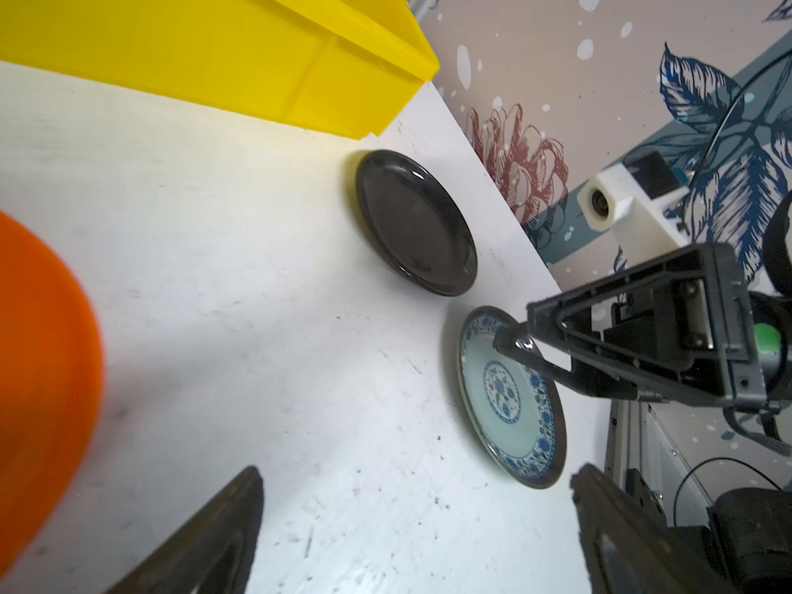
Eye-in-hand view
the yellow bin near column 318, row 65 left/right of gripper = left
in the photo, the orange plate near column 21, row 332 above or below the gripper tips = above
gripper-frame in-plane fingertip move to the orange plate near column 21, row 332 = 13.8 cm left / 2.3 cm up
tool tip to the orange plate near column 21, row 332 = 14.4 cm
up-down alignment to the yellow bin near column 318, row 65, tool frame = 11.4 cm up
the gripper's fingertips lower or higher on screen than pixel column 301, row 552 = higher
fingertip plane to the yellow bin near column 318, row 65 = 20.8 cm
